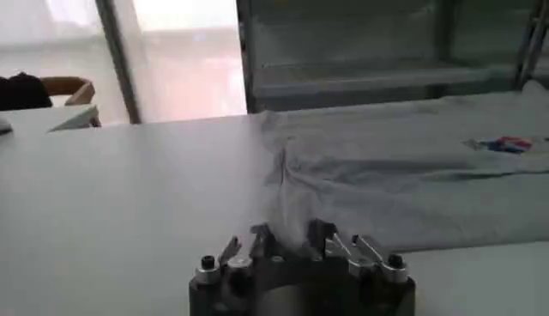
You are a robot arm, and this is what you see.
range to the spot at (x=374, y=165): 31.1 cm
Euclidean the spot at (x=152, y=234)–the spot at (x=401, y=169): 25.6 cm
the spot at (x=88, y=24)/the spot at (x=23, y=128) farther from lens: The spot at (x=88, y=24)
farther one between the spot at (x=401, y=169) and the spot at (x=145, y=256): The spot at (x=401, y=169)
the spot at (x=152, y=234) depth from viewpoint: 23.8 cm
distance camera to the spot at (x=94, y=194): 30.3 cm
